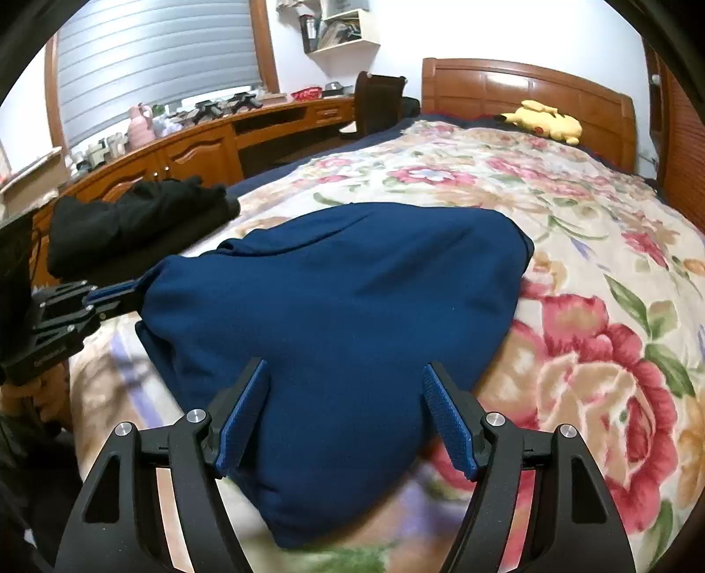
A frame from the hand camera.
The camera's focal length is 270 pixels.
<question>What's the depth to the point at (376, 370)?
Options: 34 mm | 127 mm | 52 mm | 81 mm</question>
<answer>127 mm</answer>
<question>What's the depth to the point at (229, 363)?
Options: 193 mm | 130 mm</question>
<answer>130 mm</answer>
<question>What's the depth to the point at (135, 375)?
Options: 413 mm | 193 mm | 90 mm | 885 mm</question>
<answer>193 mm</answer>
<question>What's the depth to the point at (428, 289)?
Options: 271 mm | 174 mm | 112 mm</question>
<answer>174 mm</answer>
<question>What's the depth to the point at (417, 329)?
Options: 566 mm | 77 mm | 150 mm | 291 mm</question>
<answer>150 mm</answer>
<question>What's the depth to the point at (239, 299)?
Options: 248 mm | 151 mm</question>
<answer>151 mm</answer>
